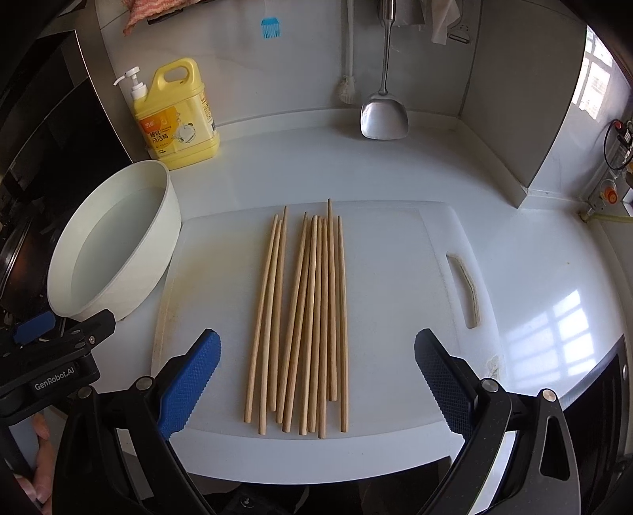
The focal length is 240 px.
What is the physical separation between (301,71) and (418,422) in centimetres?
56.3

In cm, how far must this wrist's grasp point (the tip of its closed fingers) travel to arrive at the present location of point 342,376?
9.8

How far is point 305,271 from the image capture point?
25.8cm

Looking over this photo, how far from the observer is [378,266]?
264mm

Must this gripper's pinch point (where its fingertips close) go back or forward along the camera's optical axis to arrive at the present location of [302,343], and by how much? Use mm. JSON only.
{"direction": "forward", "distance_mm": 95}

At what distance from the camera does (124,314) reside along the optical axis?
0.24 meters

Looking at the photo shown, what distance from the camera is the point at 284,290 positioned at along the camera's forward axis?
25.3 centimetres

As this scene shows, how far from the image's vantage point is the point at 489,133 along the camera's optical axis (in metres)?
0.35

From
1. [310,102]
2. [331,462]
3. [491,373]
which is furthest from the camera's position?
[310,102]

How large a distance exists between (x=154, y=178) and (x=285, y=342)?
0.36m

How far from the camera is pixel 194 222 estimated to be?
1.037 ft

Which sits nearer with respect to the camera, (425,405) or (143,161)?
(425,405)

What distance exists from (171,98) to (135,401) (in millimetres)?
443

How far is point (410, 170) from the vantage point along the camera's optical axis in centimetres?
36.5

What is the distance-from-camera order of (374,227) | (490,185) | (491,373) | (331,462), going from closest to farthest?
1. (331,462)
2. (491,373)
3. (374,227)
4. (490,185)

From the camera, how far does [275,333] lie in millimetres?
226

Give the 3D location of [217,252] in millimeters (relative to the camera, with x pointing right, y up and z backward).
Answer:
(-126, 22, -285)

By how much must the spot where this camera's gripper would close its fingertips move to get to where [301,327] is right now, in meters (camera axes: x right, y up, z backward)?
(-0.017, -0.019, -0.100)

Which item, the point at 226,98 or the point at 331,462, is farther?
the point at 226,98

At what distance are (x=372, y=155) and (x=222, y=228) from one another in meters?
0.28

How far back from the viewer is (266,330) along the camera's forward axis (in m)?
0.23

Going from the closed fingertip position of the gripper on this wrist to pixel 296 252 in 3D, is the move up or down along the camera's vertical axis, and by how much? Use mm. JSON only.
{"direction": "up", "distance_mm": 56}

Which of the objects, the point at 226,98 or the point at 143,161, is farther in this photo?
the point at 226,98

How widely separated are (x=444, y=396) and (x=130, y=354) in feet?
1.08

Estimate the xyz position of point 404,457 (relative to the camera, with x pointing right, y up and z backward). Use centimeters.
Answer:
(8.0, -17.4, -16.6)

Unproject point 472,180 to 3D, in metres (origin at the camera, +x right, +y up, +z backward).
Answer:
(0.280, 0.163, -0.357)

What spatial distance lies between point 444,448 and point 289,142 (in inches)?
20.56
